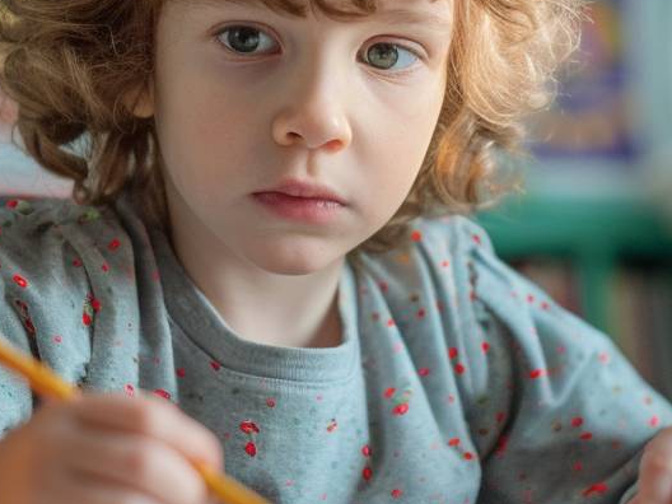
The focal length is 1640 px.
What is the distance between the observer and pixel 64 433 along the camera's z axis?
2.00 feet

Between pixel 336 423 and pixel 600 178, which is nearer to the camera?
pixel 336 423

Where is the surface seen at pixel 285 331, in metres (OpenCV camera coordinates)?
(-0.03, 0.05, 1.05)

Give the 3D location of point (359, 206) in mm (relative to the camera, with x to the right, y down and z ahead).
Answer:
(14, -26, 952)

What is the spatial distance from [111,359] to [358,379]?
0.54 ft

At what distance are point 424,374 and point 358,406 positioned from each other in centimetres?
6

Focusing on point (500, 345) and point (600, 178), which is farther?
point (600, 178)

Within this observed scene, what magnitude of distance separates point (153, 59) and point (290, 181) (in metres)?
0.17

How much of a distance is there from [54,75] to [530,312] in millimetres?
351

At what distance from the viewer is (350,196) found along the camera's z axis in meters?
0.94

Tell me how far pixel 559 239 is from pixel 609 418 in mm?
1646

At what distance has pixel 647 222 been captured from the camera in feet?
9.50

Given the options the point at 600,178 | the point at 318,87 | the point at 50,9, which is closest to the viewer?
the point at 318,87

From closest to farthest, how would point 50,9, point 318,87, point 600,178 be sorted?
point 318,87 → point 50,9 → point 600,178

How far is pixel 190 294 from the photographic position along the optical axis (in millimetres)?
1018

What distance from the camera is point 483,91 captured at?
1.12 metres

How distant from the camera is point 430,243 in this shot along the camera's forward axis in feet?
3.74

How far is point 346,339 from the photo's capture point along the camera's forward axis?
105cm

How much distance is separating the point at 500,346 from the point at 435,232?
0.36 feet

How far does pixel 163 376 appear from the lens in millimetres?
994

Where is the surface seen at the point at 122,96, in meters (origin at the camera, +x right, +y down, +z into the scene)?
(-0.14, -0.10, 1.06)

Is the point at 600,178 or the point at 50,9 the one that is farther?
the point at 600,178

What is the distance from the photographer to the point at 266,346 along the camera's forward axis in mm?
1007
